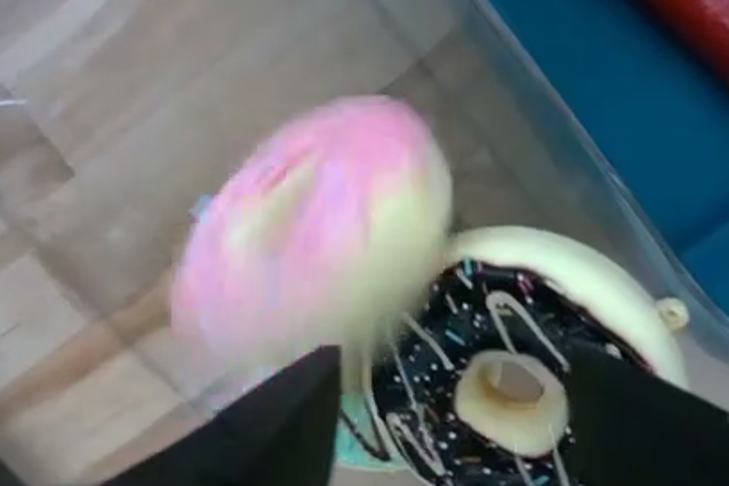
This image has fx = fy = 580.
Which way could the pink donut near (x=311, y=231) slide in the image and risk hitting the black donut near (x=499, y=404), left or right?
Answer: Right.
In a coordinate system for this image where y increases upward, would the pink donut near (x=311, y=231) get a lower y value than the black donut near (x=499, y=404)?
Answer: No.
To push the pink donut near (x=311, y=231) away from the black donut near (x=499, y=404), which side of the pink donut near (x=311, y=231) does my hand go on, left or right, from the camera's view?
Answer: Right.
